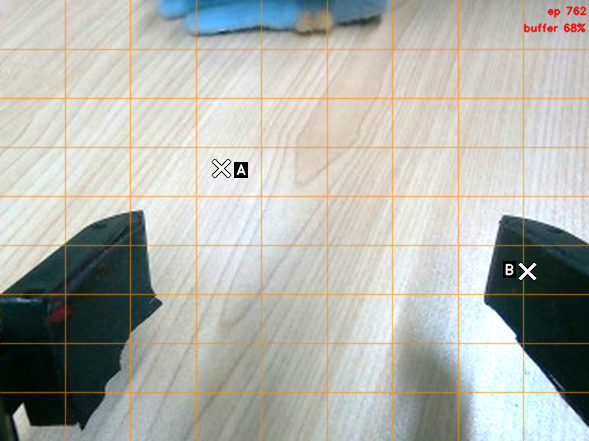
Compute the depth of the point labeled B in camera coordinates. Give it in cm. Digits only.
8

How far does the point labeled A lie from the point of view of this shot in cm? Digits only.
15

